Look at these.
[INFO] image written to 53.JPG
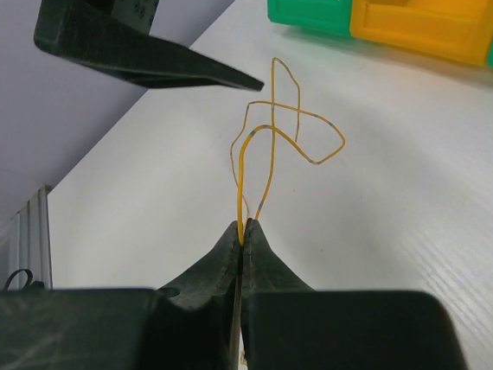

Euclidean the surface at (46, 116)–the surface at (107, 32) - 44.0 cm
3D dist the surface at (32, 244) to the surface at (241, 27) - 43.4 cm
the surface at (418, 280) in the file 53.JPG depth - 22.0 cm
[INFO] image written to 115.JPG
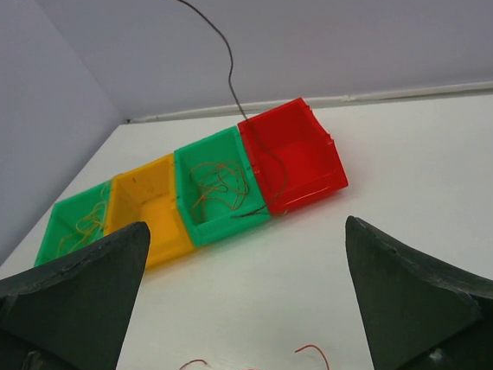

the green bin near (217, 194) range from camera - 59.4 cm
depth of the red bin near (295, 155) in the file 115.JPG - 59.0 cm
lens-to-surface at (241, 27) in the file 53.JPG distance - 45.9 cm
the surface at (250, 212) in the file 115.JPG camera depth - 49.2 cm
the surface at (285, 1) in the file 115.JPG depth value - 57.8 cm
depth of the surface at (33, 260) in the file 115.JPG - 66.2 cm
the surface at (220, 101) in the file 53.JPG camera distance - 41.8 cm
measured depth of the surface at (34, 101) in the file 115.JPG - 75.9 cm
